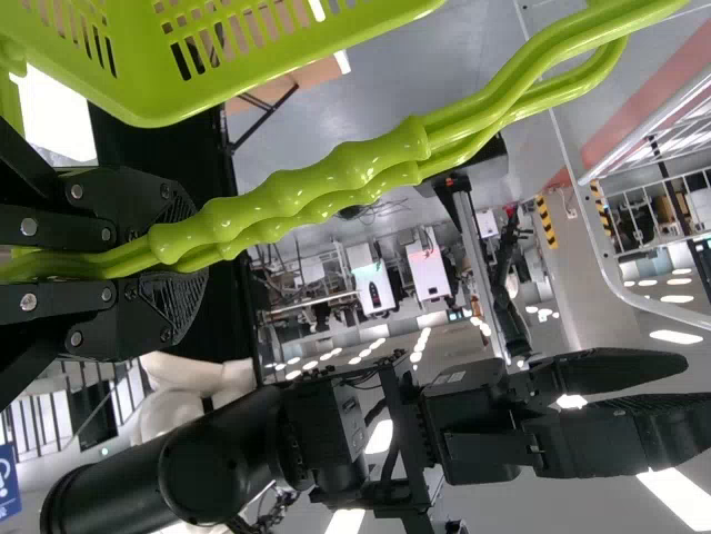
camera range to pixel x=246, y=442 ... 299 millimetres.
pixel x=401, y=444 distance to camera ... 286 millimetres.
3D dist pixel x=489, y=436 to pixel x=358, y=496 ... 116 millimetres.
viewer distance to pixel x=330, y=460 ... 305 millimetres.
farther target (pixel x=308, y=470, pixel x=438, y=448) ... Pixel x=308, y=470.
farther from camera (pixel x=358, y=496 vs pixel x=489, y=436) ... Pixel x=358, y=496.
real distance pixel x=246, y=442 to pixel x=330, y=460 ... 60 millimetres.
